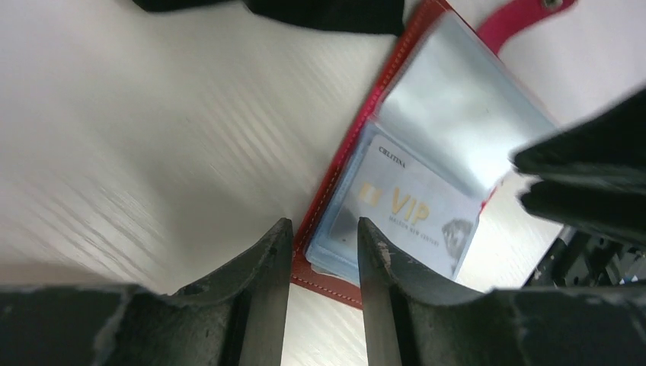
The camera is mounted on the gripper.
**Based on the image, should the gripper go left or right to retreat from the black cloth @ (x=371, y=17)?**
Left.

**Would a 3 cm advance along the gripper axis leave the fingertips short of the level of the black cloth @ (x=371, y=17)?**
Yes.

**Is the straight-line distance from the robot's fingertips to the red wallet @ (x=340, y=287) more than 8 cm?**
No.

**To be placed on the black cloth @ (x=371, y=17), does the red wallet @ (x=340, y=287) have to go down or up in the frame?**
Up.

